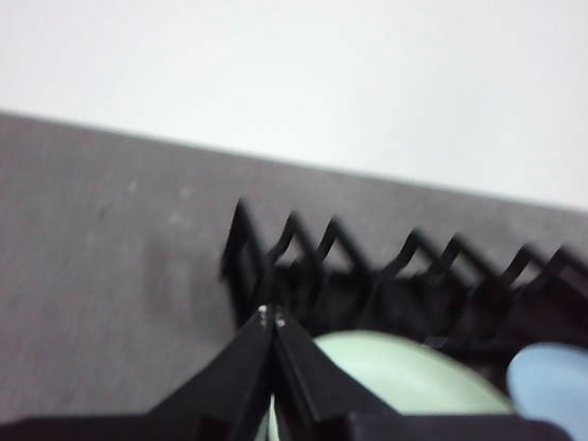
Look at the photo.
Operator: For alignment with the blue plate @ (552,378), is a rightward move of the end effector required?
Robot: yes
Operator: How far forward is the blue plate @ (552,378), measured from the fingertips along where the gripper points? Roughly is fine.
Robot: 24 centimetres ahead.
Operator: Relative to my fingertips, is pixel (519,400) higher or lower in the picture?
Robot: Pixel (519,400) is lower in the picture.
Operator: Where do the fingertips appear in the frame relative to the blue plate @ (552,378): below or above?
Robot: The fingertips appear above the blue plate @ (552,378) in the frame.
